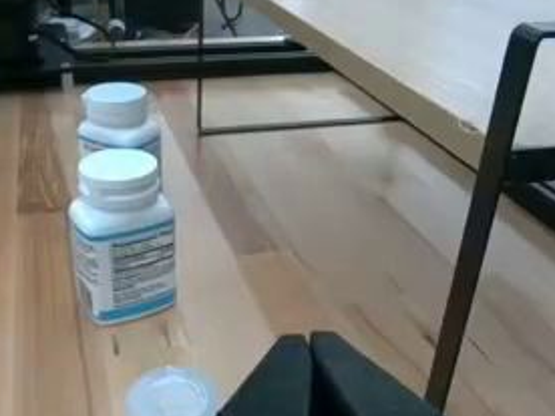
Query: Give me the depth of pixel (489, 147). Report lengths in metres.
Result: Approximately 0.197 m.
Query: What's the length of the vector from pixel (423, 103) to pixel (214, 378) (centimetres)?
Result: It comes to 16.1 cm.
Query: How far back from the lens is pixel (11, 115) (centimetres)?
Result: 59.9 cm or so.
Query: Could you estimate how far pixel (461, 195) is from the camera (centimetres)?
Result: 50.8 cm.
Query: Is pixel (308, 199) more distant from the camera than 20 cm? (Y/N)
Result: Y
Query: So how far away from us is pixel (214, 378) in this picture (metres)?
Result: I'd say 0.307 m.
